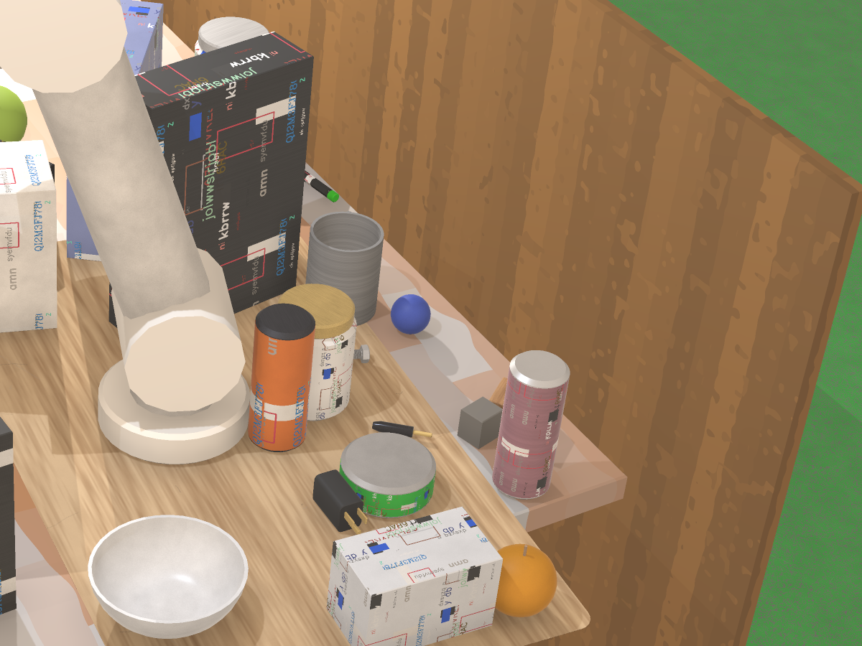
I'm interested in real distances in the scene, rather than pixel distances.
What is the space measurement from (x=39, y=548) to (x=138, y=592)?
10.2 cm

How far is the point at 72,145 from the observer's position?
5.308 ft

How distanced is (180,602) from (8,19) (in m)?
0.491

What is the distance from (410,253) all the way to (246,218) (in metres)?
0.573

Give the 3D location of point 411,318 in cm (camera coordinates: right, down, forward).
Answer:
(-1.9, -0.5, 197.0)

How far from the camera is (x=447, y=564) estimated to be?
1.612 m

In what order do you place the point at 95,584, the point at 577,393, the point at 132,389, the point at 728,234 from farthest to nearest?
the point at 577,393 > the point at 728,234 > the point at 132,389 > the point at 95,584

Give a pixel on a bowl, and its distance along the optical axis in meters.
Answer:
(167,575), 1.670 meters

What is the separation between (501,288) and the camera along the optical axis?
2.323 meters

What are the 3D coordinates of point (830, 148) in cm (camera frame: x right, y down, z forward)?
(86.1, -37.5, 432.6)

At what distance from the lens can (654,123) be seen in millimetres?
2002

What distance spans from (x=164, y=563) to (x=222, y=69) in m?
0.469

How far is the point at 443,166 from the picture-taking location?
2.368 m

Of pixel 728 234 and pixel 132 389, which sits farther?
pixel 728 234

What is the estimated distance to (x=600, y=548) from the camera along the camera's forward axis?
2276 millimetres

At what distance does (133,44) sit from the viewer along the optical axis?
199.6cm

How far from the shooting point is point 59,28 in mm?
1528

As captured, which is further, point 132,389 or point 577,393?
point 577,393
